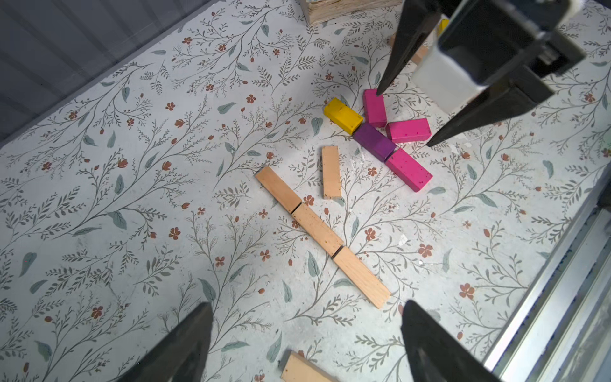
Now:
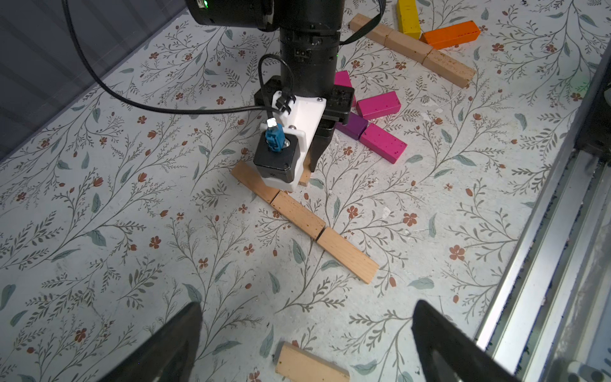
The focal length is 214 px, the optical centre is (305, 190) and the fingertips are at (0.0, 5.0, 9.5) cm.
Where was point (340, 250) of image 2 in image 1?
[354, 271]
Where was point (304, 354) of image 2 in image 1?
[309, 366]
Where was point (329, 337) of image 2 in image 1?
[334, 353]
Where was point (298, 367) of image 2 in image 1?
[303, 377]
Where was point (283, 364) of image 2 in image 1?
[289, 373]
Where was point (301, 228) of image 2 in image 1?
[318, 243]
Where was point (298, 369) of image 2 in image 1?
[303, 378]
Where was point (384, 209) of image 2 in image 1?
[401, 236]
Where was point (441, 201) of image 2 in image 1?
[458, 237]
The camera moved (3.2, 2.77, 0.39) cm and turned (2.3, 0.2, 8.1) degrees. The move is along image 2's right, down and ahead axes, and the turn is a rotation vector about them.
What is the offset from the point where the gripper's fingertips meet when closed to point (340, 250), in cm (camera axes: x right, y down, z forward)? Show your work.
Match in image 1: (354, 271)
Lens distortion: small
With the camera's turn undone = (354, 271) rotated by (-2.3, -0.2, -8.1) degrees = (366, 273)
Parallax in x = 366 - 340 = 26 px
Pixels from centre = 366 - 305 = 61 px
Depth = (focal length · move right - pixels from centre · move ahead) / parallax = (214 · 3.2 - 61 · 0.39) / 26 = (684.8 - 23.79) / 26 = 661.01 / 26 = 25.4 cm
Right of the camera ≈ 4.2 cm
Down from the camera ≈ 6.7 cm
From the fingertips = (right, down, depth) - fingertips = (4.2, 6.7, 25.4) - (0.0, 5.0, 9.5) = (4.2, 1.7, 15.9) cm
Would closing now pinch that exact spot? no
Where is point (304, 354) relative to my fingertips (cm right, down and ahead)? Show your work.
Match in image 1: (309, 366)
Lens distortion: small, but non-square pixels can throw off triangulation
Depth ≈ 23.0 cm
Right of the camera ≈ -0.1 cm
Down from the camera ≈ 16.6 cm
From the fingertips = (right, down, depth) - fingertips = (-0.1, 16.6, 23.0) - (0.0, 5.0, 9.5) = (-0.1, 11.6, 13.5) cm
Would closing now pinch that exact spot? no
